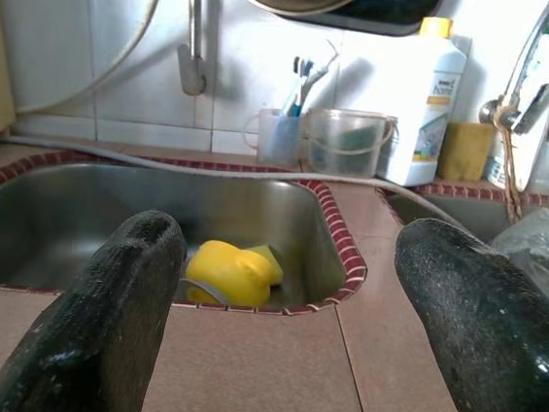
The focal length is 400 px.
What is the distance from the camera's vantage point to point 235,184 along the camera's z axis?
564 millimetres

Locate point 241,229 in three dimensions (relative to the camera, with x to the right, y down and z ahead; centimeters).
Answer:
(-5.0, 3.5, 59.2)

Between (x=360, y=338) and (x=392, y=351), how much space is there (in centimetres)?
2.0

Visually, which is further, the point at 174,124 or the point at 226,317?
the point at 174,124

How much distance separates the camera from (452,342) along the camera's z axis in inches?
3.06

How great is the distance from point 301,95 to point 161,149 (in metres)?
0.239

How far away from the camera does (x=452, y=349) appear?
78 millimetres

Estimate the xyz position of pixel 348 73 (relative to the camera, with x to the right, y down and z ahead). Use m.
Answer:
(0.113, -0.204, 0.601)

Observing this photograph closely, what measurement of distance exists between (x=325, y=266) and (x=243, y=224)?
0.202 m

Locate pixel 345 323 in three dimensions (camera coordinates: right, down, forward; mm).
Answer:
(48, 79, 267)

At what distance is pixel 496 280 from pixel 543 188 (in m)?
0.658

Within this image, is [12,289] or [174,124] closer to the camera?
[12,289]

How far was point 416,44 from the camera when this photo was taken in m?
0.529

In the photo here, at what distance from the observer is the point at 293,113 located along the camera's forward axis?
0.558 m

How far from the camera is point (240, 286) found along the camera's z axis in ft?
1.429

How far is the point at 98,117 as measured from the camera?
2.009 ft

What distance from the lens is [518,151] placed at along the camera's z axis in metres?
0.588

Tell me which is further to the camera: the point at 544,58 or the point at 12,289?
the point at 544,58

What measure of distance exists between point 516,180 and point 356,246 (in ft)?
1.225

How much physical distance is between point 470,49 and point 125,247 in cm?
65.3

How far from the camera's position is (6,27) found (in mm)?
559

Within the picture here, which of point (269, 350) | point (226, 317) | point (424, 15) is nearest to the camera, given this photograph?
point (269, 350)

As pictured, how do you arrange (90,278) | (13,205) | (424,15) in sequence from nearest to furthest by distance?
(90,278) → (13,205) → (424,15)
